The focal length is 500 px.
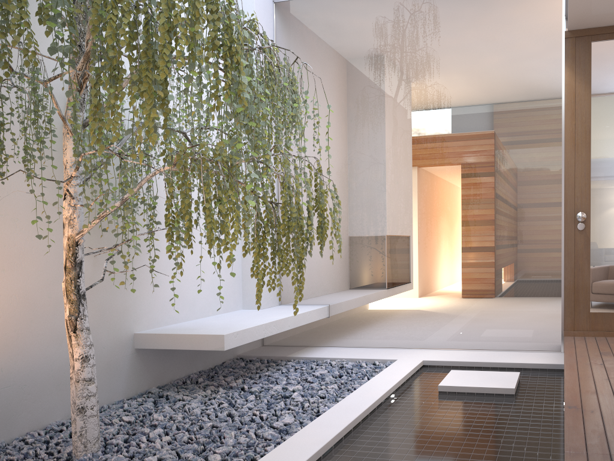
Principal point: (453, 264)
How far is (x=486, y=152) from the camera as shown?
13.9 ft

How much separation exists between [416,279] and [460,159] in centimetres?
109

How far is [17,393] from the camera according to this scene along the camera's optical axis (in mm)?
2632

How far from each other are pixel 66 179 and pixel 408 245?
2641 mm

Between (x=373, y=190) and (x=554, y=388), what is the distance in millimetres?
2315

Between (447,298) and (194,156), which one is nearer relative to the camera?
(194,156)

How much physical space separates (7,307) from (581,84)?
3.96 metres

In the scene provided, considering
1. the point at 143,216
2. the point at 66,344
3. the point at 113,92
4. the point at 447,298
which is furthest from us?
the point at 447,298

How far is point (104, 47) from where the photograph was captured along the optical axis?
162cm

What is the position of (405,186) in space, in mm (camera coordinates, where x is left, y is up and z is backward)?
(391, 677, -4400)

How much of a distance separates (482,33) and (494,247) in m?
1.78

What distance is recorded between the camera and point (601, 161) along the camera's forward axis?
13.2 ft

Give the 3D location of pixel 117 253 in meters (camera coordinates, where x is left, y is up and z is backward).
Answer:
(1.88, 0.07, -2.85)

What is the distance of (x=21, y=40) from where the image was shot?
265 cm

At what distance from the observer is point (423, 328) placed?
4.42 meters

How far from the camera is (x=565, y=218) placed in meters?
4.10

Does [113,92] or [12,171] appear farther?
[12,171]

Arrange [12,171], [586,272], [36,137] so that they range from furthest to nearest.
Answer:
[586,272]
[12,171]
[36,137]

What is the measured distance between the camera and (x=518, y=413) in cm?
286

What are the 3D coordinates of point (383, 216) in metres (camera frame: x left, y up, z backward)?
(0.59, 0.42, -4.46)

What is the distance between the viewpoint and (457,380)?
134 inches

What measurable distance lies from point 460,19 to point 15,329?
3.69 m

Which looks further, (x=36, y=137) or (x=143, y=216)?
(x=143, y=216)
